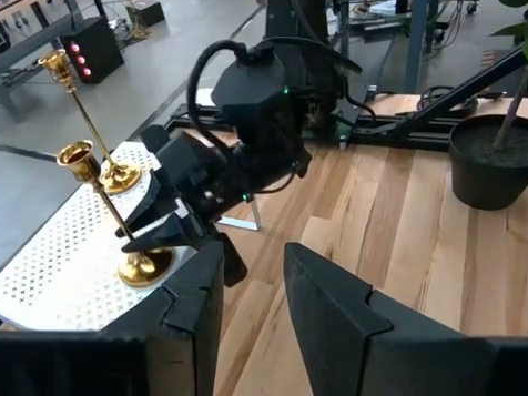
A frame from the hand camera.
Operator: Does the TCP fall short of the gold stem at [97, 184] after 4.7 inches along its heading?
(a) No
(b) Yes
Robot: b
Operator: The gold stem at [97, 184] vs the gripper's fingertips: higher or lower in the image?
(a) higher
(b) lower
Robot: a
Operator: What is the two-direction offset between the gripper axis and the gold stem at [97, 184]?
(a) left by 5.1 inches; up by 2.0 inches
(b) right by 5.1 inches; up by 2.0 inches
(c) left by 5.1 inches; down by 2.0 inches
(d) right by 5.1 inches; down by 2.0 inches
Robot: c
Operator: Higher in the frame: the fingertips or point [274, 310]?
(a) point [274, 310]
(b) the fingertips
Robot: b
